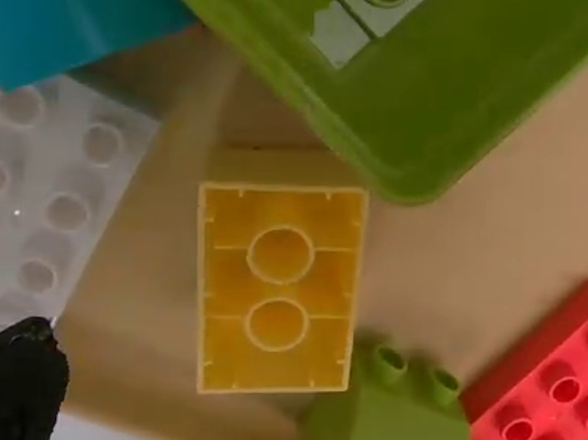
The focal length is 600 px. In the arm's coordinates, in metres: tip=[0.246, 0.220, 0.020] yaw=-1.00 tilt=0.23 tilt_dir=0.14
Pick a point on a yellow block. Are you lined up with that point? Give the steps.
Yellow block: pixel (279, 288)
Where the gripper would land: (331, 274)
Error right in the image: about -0.011 m
Error up in the image: about -0.002 m
Image right, in the arm's axes = (cos(yaw), sin(yaw)) = (cos(-1.00), sin(-1.00)) = (0.540, -0.841)
Image up, in the arm's axes = (-sin(yaw), cos(yaw)) = (0.841, 0.540)
Move = error right * image right + error up * image up = -0.011 * (0.540, -0.841) + (-0.002) * (0.841, 0.540) = (-0.008, 0.008) m
Goal = tip + move = (0.246, 0.220) + (-0.008, 0.008) = (0.238, 0.228) m
Length of the move = sqrt((-0.008)^2 + 0.008^2) = 0.011 m
Lined up (within 0.02 m)? 0.011 < 0.02, so yes
